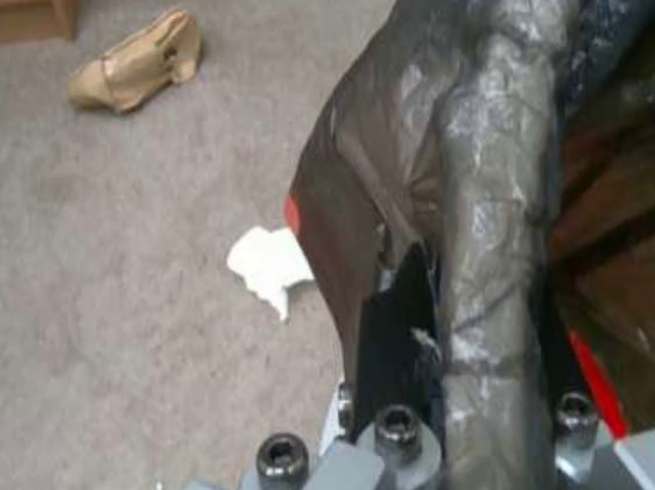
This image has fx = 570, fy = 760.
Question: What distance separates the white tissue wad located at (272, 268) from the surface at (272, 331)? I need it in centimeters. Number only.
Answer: 6

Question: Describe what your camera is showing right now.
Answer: A dark translucent plastic bag hangs beside metal gripper parts above a carpeted floor, with a crumpled brown item and a crumpled white piece lying on the carpet.

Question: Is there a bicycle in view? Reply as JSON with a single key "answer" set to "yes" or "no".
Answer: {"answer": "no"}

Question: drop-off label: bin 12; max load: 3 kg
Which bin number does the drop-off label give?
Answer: Bin 12

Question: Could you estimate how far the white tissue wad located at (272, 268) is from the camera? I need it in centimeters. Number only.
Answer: 67

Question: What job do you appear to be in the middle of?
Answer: It looks like picking up litter from the floor and putting it in a trash bag.

